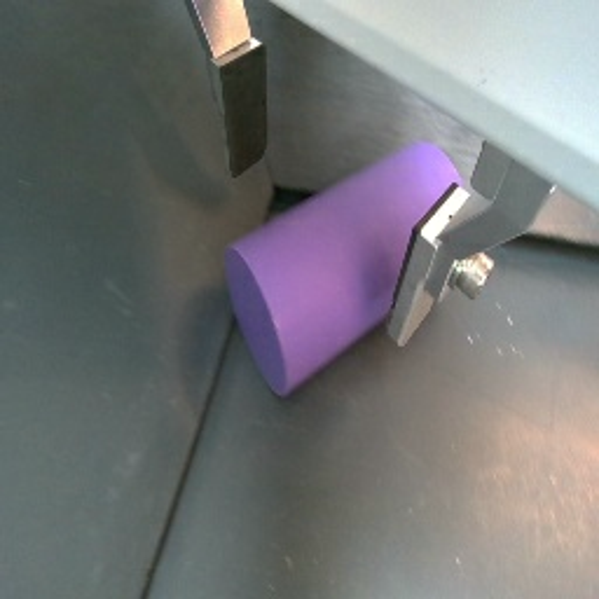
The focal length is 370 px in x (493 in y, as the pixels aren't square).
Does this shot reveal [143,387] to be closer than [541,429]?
Yes

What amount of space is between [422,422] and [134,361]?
0.373ft

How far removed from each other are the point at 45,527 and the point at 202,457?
0.178 ft

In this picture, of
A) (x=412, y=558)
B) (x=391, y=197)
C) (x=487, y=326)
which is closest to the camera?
(x=412, y=558)

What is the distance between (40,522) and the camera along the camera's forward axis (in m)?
0.098

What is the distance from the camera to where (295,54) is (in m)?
0.209

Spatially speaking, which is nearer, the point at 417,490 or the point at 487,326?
the point at 417,490

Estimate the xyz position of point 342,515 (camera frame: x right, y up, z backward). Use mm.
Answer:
(18, -58, -133)

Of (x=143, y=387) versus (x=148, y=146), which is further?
(x=148, y=146)

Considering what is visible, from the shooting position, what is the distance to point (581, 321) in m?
0.180

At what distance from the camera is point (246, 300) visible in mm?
141

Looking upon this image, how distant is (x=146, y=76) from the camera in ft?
0.524

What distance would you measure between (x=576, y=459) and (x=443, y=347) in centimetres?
5.9

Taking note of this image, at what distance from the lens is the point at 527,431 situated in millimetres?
150

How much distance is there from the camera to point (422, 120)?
201 mm

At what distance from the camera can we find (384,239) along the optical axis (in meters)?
0.142

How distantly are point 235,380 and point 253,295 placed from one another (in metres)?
0.040

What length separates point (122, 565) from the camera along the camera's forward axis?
0.111 metres

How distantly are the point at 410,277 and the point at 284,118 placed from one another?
0.411ft

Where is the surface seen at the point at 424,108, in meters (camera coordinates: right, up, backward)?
(0.073, 0.080, -0.201)

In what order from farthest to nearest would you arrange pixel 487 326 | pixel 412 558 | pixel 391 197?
pixel 487 326 → pixel 391 197 → pixel 412 558

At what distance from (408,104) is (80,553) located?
0.685 ft

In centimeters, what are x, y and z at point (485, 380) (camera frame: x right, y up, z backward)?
(8.6, -2.6, -16.2)
